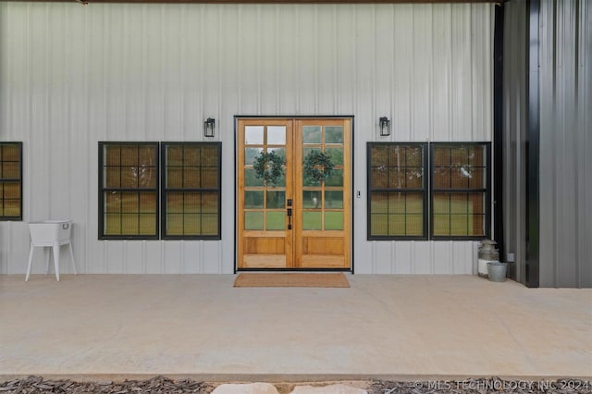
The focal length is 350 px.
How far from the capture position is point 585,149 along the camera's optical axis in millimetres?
4363

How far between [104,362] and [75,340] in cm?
55

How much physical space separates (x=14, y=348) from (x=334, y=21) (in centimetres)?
527

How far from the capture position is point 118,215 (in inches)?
205

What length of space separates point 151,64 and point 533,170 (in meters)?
5.41

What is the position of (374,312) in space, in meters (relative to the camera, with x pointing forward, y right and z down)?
(3.53, 0.79, 1.16)

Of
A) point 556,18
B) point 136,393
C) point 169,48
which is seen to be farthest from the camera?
point 169,48

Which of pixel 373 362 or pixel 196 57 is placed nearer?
pixel 373 362

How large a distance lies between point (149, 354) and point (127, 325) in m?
0.73

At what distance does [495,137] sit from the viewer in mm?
5078

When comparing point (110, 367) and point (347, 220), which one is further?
point (347, 220)

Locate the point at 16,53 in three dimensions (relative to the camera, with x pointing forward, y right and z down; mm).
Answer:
(5164, -4139, -2128)

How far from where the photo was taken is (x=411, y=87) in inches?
203

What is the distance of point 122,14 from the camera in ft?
16.8

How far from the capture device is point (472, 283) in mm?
4633

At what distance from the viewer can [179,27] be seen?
5148 mm

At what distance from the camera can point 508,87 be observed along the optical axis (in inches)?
192

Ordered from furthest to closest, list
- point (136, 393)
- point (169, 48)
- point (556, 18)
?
point (169, 48)
point (556, 18)
point (136, 393)

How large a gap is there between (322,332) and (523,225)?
128 inches

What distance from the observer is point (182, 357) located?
255 cm

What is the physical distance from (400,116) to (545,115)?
1.77 meters

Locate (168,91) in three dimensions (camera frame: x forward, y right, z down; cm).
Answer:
(516, -188, -156)
